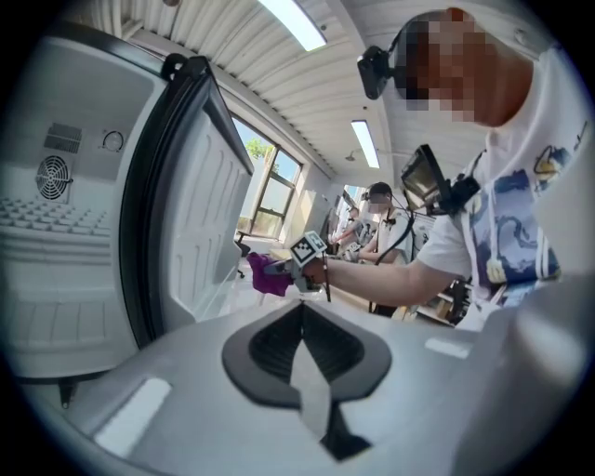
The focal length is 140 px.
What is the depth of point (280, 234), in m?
3.51
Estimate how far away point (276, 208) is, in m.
3.25
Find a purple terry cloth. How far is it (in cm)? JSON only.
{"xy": [275, 284], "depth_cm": 41.4}
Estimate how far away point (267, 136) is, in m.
2.40
